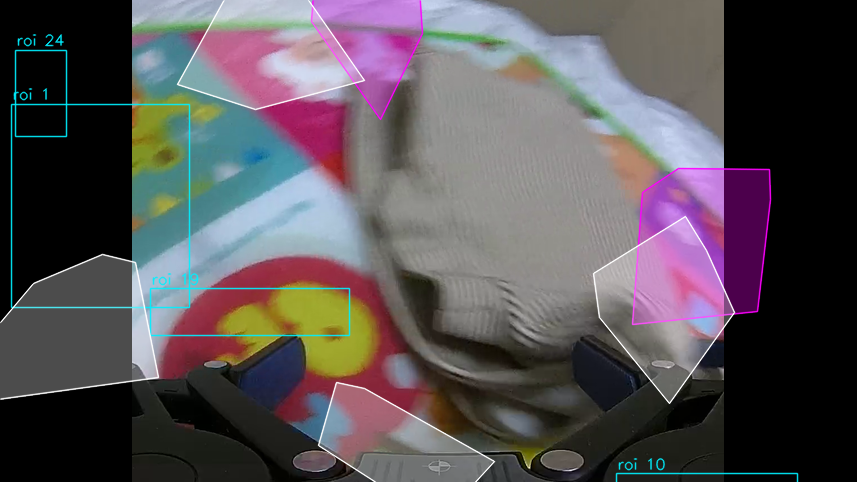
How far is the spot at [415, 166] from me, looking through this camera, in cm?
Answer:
22.7 cm
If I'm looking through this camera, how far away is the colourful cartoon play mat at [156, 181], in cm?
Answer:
20.3 cm
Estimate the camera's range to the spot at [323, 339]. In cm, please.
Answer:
18.9 cm
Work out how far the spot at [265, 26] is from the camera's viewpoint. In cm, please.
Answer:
32.5 cm
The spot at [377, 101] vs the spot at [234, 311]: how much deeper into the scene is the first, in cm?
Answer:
8.7 cm
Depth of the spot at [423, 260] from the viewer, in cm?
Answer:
20.5 cm
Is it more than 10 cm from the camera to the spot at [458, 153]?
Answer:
yes
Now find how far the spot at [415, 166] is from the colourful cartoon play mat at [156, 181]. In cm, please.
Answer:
15.1 cm
